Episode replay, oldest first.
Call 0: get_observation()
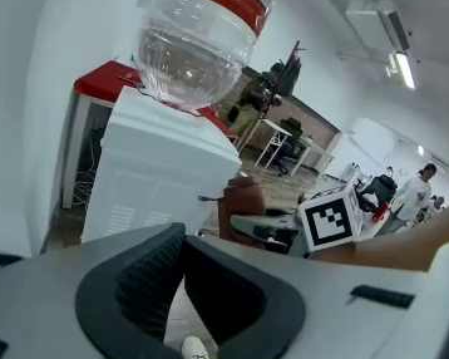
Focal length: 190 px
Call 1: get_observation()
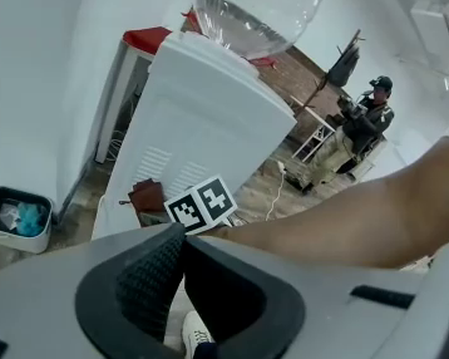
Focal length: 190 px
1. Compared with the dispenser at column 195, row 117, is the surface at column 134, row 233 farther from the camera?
No
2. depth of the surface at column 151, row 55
Close to 587 mm.
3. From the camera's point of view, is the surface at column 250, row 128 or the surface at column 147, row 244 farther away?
The surface at column 250, row 128, by depth.
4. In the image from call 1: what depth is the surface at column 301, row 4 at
Around 243 mm.
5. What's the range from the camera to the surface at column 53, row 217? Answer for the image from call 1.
Close to 579 mm.
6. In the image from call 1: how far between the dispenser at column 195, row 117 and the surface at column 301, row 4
The distance is about 279 mm.
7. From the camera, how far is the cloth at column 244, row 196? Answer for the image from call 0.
Looks like 331 mm.
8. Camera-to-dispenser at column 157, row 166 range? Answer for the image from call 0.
Approximately 323 mm.
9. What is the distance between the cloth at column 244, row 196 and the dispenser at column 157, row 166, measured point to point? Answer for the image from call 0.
Best guess: 162 mm.
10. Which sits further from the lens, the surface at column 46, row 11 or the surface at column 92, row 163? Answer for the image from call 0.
The farther one is the surface at column 92, row 163.
